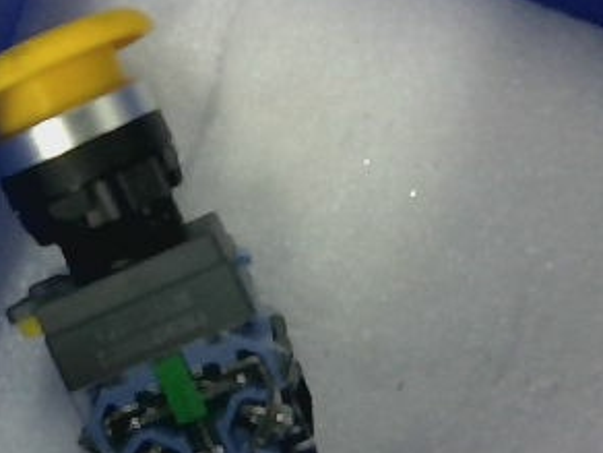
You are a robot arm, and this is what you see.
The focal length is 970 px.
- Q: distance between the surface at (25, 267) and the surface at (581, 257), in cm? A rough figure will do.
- About 11 centimetres apart.
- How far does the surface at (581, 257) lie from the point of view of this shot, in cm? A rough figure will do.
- About 20 centimetres.
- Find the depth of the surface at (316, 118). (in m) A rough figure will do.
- Somewhere near 0.20 metres.
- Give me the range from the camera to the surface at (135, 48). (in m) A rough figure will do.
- About 0.19 metres.
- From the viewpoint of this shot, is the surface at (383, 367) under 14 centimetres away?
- nope
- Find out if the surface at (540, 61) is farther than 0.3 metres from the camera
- nope
